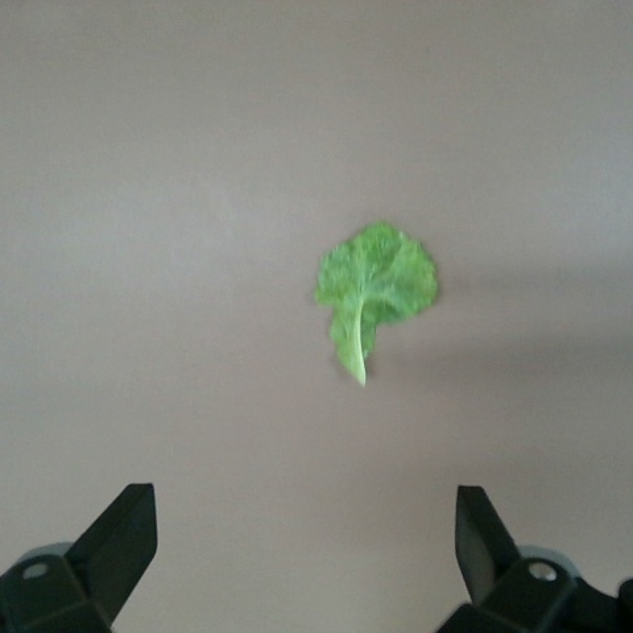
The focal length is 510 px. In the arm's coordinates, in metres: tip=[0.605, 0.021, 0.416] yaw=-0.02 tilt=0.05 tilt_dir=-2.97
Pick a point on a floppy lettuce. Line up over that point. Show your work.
Floppy lettuce: pixel (379, 276)
Where the gripper would land: (346, 342)
Error right in the picture ≈ 0.038 m
Error up in the picture ≈ 0.073 m
Picture right, in the arm's axes = (cos(yaw), sin(yaw)) = (cos(-0.02), sin(-0.02)) = (1.000, -0.020)
Picture up, in the arm's axes = (-sin(yaw), cos(yaw)) = (0.020, 1.000)
Move = error right × picture right + error up × picture up = 0.038 × (1.000, -0.020) + 0.073 × (0.020, 1.000) = (0.039, 0.072) m
New position = tip + move = (0.605, 0.021) + (0.039, 0.072) = (0.644, 0.093) m
Distance to move = √(0.039² + 0.072²) = 0.082 m
Lined up already (within 0.02 m)? 0.082 ≥ 0.02, so no
